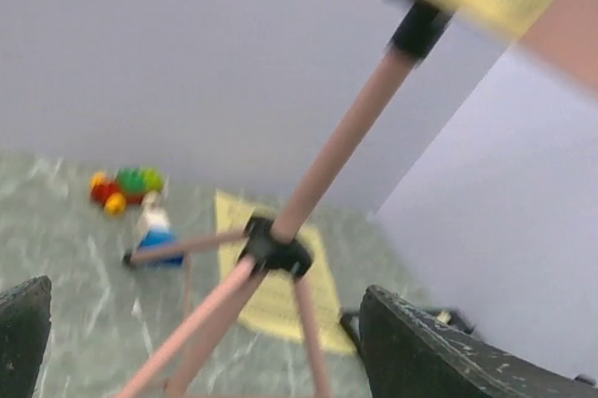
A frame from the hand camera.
Along the line the hand is pointing, how far ahead of the fingertips does the pink metal tripod music stand at (272, 251) lie?
[A] 26.4 cm [B] 15.6 cm
B
Operator question: is the pink metal tripod music stand at (272, 251) to the gripper's left in this view?
[A] Yes [B] No
B
